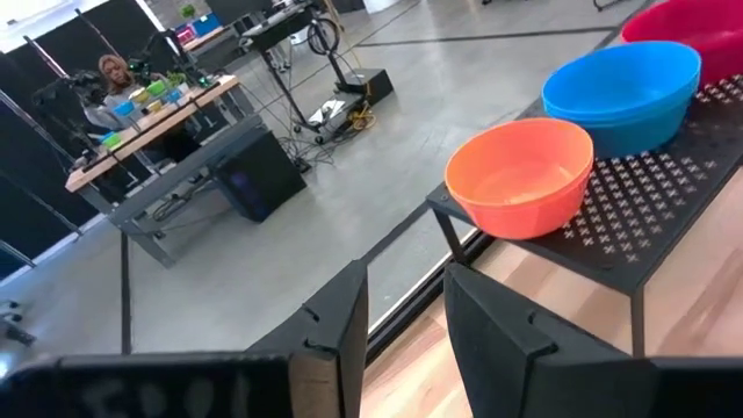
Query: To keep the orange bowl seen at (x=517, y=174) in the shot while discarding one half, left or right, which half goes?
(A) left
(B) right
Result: (A) left
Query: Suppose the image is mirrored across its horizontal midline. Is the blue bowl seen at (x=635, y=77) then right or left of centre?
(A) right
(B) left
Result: (A) right
